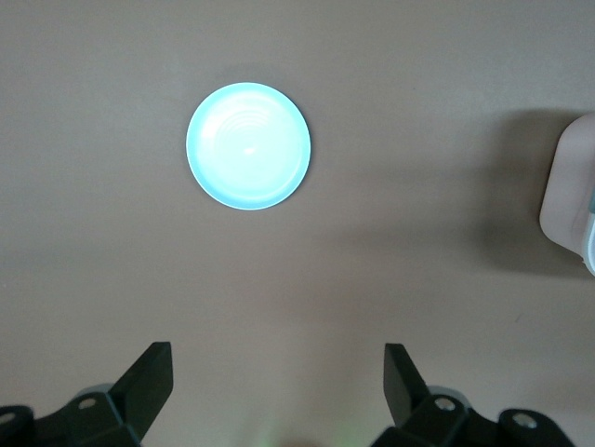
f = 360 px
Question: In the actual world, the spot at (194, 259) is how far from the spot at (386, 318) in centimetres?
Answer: 33.8

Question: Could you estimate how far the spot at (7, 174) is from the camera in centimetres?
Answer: 57.0

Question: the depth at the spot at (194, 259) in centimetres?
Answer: 59.6

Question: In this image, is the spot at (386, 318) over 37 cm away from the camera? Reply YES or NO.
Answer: YES

